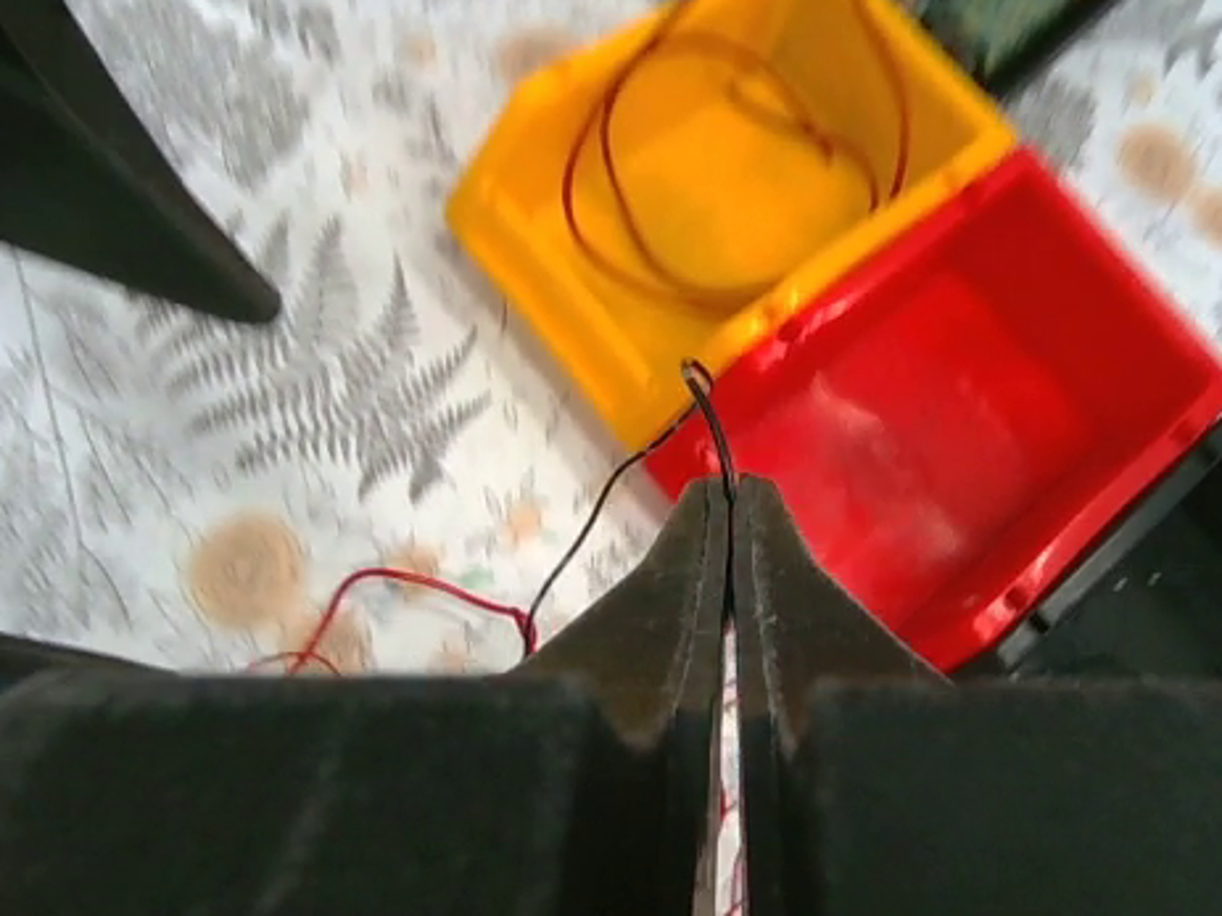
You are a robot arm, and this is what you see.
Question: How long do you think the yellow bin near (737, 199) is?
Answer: roughly 18.2 centimetres

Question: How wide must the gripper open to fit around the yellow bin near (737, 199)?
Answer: roughly 11.8 centimetres

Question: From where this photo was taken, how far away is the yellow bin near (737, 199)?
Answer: roughly 44.3 centimetres

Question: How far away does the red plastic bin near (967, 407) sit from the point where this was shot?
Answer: roughly 43.1 centimetres

